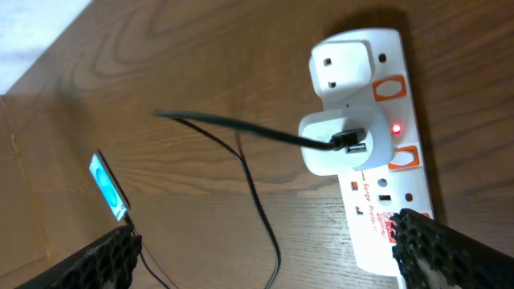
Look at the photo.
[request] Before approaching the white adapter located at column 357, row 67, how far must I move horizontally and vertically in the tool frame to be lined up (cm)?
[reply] Right 7.7 cm, then up 4.2 cm.
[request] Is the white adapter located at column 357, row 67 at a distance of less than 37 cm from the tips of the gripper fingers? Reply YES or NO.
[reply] YES.
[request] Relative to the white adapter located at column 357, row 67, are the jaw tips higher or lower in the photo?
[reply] Lower.
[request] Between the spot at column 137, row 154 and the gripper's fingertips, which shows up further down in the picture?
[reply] The gripper's fingertips.
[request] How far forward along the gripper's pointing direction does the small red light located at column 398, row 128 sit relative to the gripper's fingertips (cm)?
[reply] 11.2 cm.
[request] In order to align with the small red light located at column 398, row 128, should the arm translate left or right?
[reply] Right.
